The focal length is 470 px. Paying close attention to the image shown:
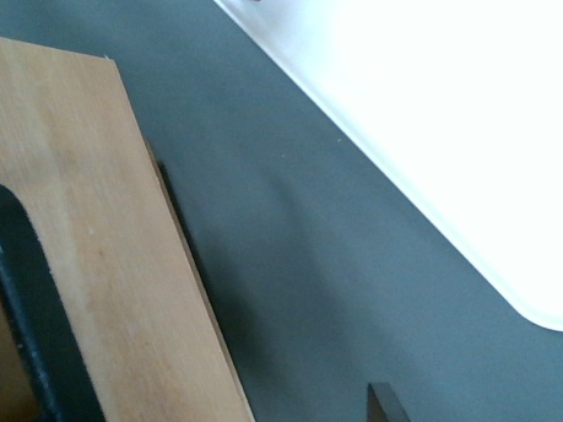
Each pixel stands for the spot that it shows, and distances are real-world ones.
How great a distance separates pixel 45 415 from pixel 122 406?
0.06 metres

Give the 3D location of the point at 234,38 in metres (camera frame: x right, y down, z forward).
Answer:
(-0.038, -0.137, 0.381)

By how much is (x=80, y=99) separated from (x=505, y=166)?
25.6cm

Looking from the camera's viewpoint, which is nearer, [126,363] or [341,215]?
[126,363]

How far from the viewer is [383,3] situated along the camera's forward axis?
327mm

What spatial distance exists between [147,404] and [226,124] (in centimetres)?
26.6

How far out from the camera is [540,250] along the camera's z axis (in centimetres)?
31.1

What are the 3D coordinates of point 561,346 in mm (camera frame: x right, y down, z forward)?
(183, 89, 316)

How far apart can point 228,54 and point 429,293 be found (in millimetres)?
243

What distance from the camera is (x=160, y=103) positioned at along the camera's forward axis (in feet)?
1.39

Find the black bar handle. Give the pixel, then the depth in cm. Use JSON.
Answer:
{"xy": [39, 339], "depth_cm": 11.1}

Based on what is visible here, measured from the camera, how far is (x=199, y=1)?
0.39m

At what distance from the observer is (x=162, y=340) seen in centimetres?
19.4

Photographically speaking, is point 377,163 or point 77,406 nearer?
point 77,406

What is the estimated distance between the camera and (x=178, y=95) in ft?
1.36

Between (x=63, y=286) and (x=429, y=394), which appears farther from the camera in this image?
(x=429, y=394)

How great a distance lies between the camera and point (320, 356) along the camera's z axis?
0.40 meters

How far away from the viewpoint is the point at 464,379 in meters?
0.35
